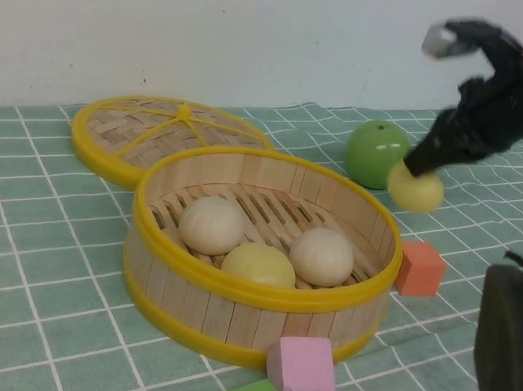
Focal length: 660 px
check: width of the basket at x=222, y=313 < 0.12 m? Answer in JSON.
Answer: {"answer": false}
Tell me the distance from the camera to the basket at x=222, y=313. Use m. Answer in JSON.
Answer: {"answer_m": 0.450}
